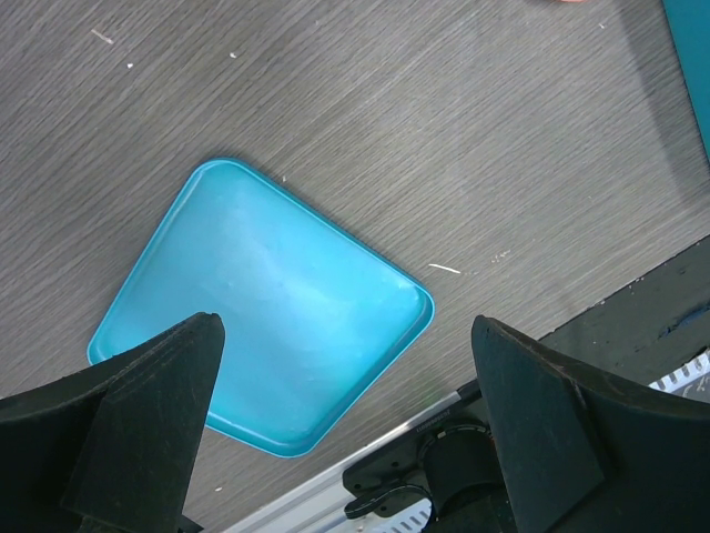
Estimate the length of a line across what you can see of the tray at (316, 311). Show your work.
Real span ≈ 18.6 cm
Opposite edges: (145, 249), (367, 388)
Span in pixels = √((367 − 145)² + (388 − 249)²) = 262 px
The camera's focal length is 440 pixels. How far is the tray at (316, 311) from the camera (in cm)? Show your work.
Distance from the camera = focal length × real span / span in pixels = 440 × 18.6 / 262 = 31.2 cm
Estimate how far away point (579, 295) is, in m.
0.325
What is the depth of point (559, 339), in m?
0.339
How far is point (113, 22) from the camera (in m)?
0.224
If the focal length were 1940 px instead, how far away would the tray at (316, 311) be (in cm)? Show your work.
Distance from the camera = focal length × real span / span in pixels = 1940 × 18.6 / 262 = 137.7 cm
